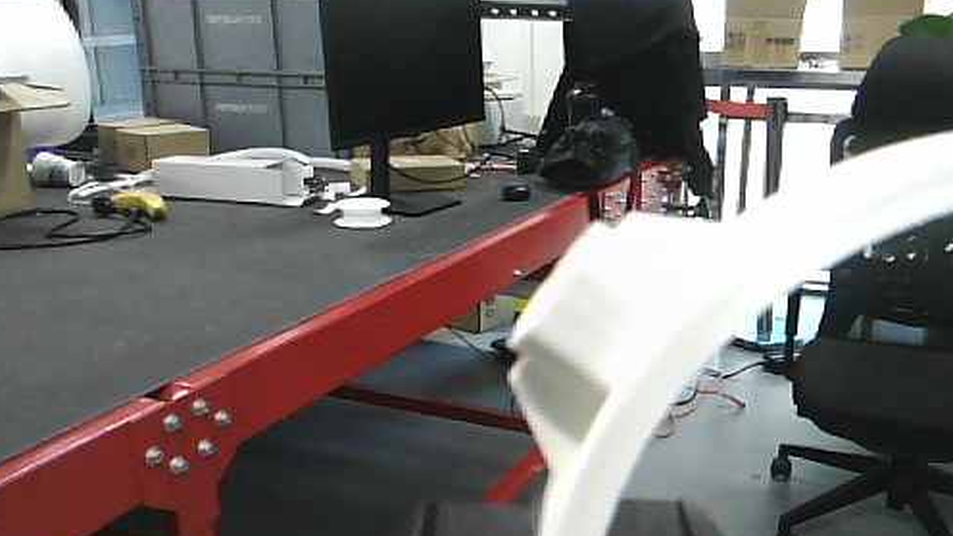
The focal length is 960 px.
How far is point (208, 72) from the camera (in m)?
2.348
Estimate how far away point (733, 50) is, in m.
3.055
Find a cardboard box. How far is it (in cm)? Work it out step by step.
Pixel: (765, 4)
Opposite edges: (727, 17), (801, 23)
Size in pixels = √((801 − 727)² + (23 − 17)²) = 74 px
Actual size ≈ 22.9 cm
Distance from the camera = focal length × actual size ÷ size in pixels = 960 × 22.9 ÷ 74 = 297.1 cm
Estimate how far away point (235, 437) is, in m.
1.116
